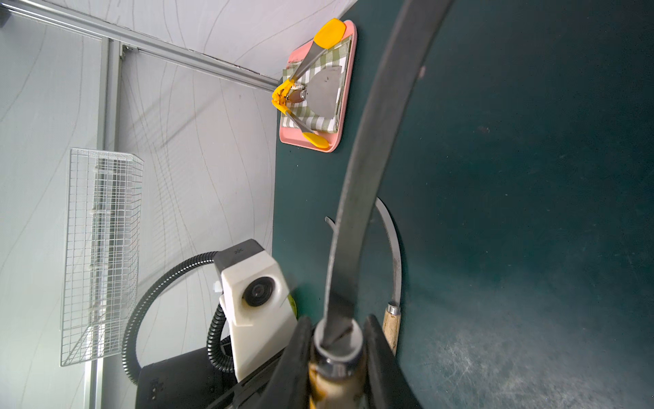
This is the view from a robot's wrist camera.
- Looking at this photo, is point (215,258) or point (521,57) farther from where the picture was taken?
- Ranking point (215,258) and point (521,57) by depth, the farther comes out as point (521,57).
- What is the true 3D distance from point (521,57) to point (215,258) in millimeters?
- Taking depth into account, point (521,57) and point (215,258) are 301 millimeters apart.
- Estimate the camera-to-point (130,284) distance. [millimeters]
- From where the picture was taken, point (130,284) is about 565 millimeters away.
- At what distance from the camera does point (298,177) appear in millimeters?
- The distance from the camera to point (298,177) is 561 millimeters.
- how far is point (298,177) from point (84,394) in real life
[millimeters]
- Taking depth into account, point (84,394) and point (298,177) are 674 millimeters apart.
